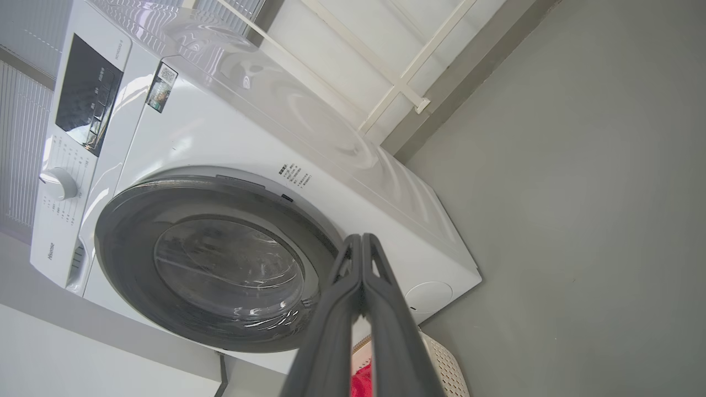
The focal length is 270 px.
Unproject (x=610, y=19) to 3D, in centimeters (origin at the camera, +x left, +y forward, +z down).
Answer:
(-69.2, 67.4, -53.4)

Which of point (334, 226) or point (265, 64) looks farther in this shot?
point (265, 64)

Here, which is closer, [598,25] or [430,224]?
[430,224]

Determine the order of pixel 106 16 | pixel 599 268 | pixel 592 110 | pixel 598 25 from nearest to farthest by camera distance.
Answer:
pixel 106 16
pixel 599 268
pixel 592 110
pixel 598 25

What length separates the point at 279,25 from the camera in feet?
3.737

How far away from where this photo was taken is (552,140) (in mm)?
655

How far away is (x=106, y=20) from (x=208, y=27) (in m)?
0.281

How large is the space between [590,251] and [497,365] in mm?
266

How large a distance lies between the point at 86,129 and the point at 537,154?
92.2cm

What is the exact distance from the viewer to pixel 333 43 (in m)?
1.172

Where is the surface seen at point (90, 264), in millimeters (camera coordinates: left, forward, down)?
(536, 542, 93)

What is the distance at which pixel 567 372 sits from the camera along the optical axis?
40.4 cm

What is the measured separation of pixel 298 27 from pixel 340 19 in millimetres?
180

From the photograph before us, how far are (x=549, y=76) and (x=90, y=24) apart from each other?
40.88 inches

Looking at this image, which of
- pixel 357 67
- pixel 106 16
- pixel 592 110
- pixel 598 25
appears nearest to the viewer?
pixel 106 16

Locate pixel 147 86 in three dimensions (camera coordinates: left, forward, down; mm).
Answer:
(284, 371, -186)

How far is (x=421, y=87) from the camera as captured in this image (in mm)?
1315

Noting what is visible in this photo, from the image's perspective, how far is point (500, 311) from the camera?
0.550 metres

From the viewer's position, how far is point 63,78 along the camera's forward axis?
376mm

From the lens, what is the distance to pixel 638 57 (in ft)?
1.823

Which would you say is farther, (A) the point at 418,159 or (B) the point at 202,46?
(A) the point at 418,159

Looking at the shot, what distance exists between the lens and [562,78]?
0.725m

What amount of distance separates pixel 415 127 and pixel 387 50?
36.5 cm
